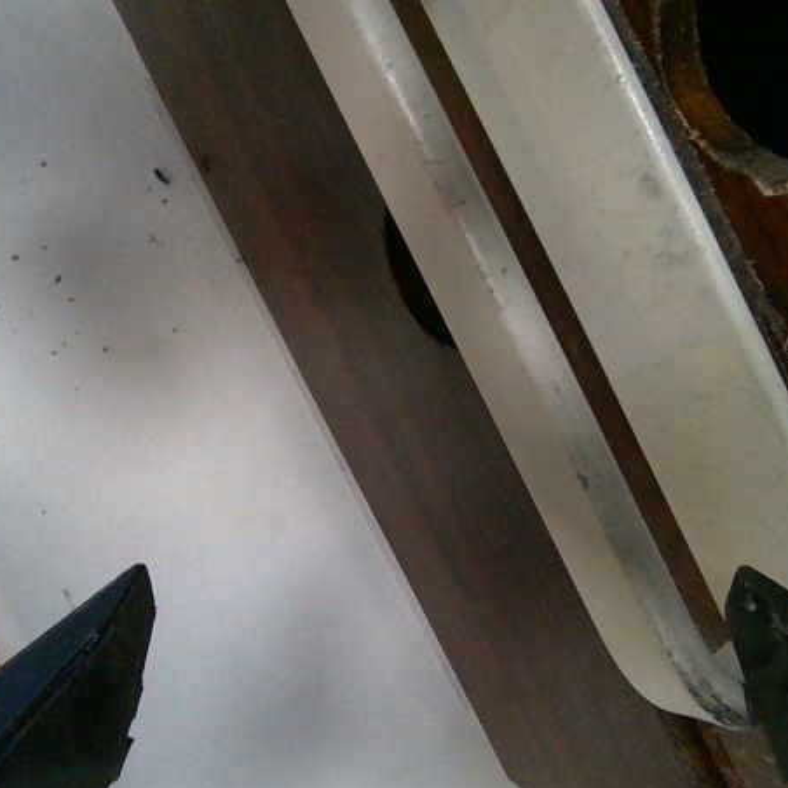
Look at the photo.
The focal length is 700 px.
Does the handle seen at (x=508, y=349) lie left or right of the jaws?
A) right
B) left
A
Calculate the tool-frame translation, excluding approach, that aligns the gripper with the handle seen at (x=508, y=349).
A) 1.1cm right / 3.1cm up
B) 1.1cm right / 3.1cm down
A
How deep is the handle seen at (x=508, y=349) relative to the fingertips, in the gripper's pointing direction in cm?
1.3cm
